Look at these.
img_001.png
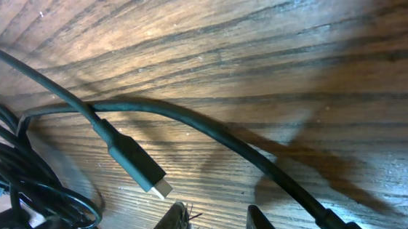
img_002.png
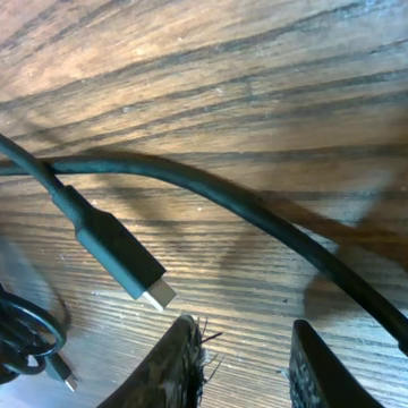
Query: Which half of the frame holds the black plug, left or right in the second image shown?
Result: left
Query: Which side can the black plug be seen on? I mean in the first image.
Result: left
